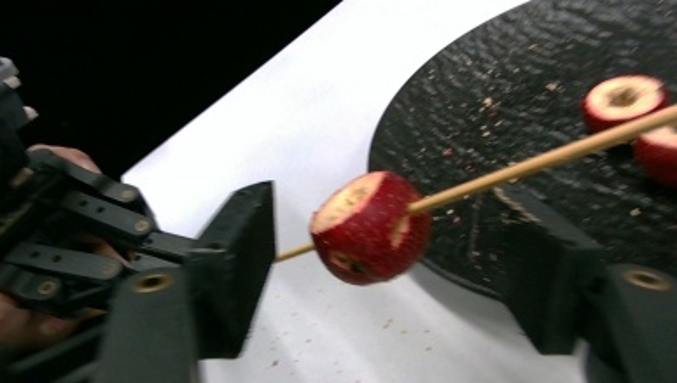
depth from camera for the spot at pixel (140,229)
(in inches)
Approx. 6.7 inches
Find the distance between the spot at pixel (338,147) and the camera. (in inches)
Approx. 11.5 inches
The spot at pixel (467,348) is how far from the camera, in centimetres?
Approx. 14.5 centimetres
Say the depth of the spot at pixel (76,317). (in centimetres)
Approx. 16.8 centimetres
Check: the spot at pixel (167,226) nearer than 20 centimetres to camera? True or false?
False
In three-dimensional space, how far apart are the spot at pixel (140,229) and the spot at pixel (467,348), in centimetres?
Approx. 14.6 centimetres
